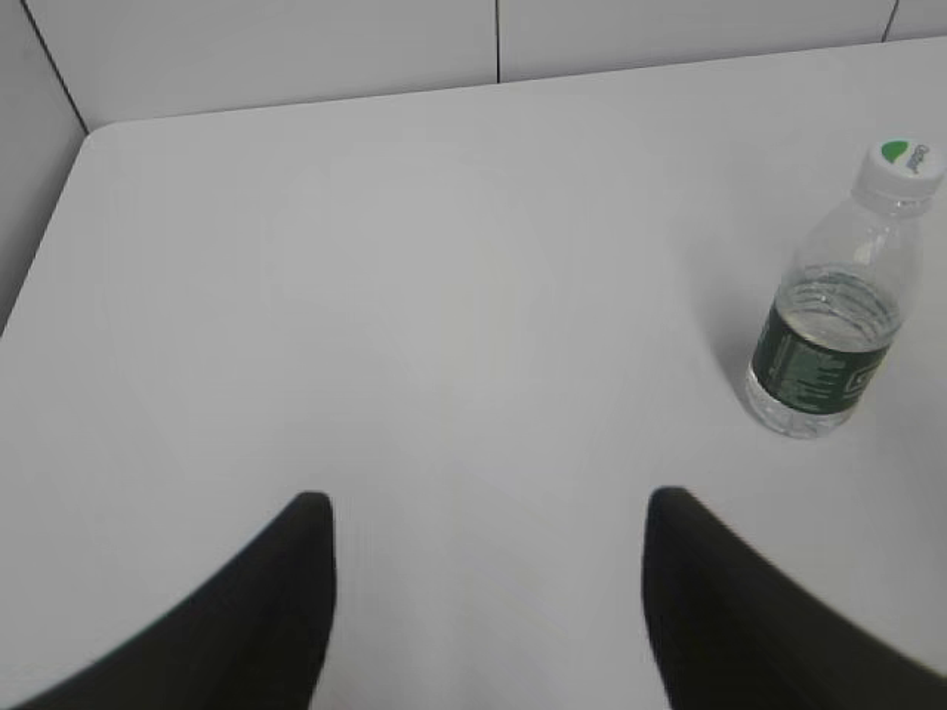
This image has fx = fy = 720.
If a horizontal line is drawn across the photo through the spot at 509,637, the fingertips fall above it.
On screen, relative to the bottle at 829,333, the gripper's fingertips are lower.
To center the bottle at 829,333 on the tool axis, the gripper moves 16.7 cm right and 5.1 cm down.
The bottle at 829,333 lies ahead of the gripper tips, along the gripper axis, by 23.2 cm.
